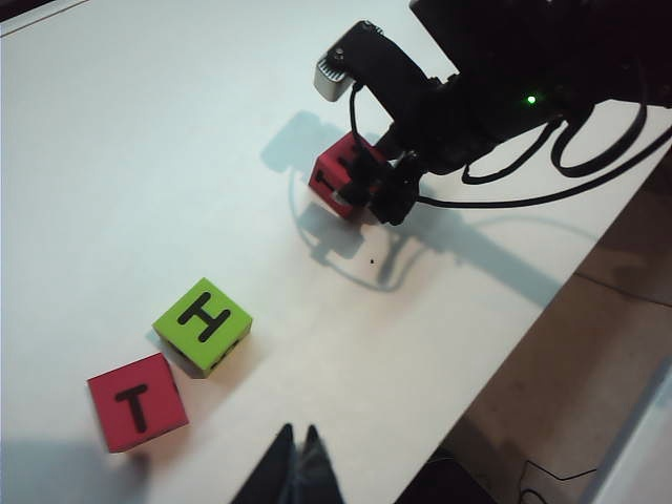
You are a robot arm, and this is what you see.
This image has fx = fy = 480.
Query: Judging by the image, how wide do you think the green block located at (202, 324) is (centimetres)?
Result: About 5.4 centimetres.
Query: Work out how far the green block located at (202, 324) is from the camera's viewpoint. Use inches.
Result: About 13.9 inches.
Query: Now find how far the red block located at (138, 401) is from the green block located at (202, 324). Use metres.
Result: About 0.065 metres.
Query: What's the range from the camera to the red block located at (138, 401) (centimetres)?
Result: About 32.5 centimetres.
